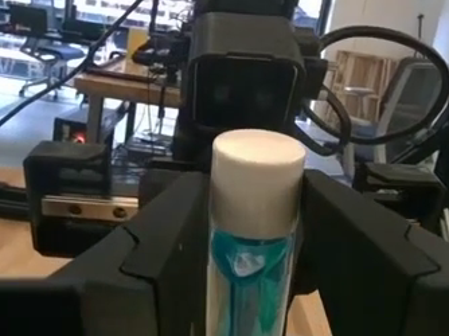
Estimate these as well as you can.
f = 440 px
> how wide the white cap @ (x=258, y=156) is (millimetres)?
Close to 20 mm.
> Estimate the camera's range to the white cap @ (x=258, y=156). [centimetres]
It's 10.0 cm away.
